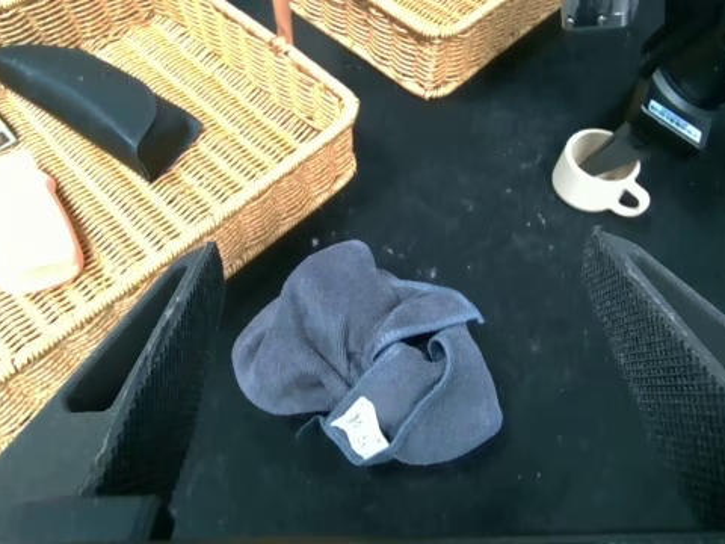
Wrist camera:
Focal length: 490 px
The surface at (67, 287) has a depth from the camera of 344 mm.
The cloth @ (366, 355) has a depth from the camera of 267 mm.
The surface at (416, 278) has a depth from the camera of 357 mm.
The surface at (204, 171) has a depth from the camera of 396 mm.
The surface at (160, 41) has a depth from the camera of 467 mm.
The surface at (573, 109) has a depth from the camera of 438 mm.
